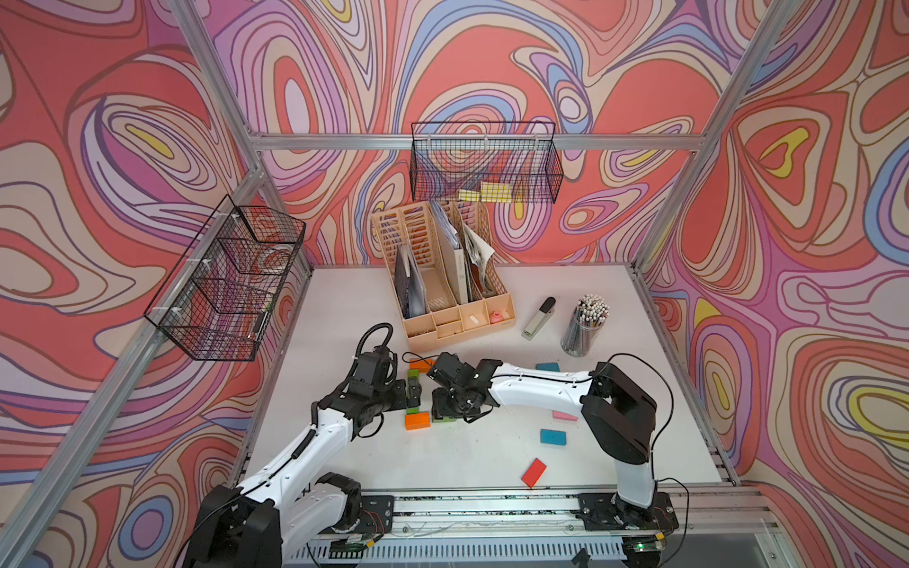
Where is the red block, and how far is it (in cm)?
(535, 470), 80.5 cm
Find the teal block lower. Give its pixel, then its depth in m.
(557, 438), 0.851 m
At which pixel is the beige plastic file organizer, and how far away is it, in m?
(449, 281), 1.058 m
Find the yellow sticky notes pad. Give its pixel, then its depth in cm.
(498, 192), 84.1 cm
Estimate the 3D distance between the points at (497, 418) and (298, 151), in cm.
89.1
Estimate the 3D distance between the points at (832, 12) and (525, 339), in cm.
89.2
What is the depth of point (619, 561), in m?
0.706
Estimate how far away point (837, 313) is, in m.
0.614
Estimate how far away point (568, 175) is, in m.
1.025
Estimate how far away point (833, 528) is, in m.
0.628
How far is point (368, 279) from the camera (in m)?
1.242
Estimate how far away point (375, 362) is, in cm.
66.0
